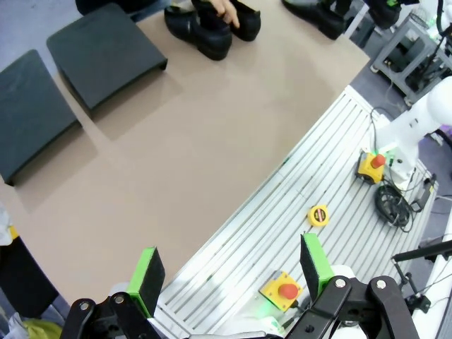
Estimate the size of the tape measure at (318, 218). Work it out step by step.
Physical size ≈ 5.8 cm
Edge pixels: (318, 205), (318, 226)
Size in pixels = 226 - 205 = 21 px
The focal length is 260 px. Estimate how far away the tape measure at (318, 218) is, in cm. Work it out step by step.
Distance = focal length × physical size / size in pixels = 260 × 5.8 / 21 = 71.8 cm
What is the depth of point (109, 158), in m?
0.51
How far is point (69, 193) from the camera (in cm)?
46.6
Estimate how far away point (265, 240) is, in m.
0.66
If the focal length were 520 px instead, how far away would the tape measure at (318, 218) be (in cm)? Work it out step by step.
Distance = focal length × physical size / size in pixels = 520 × 5.8 / 21 = 143.6 cm
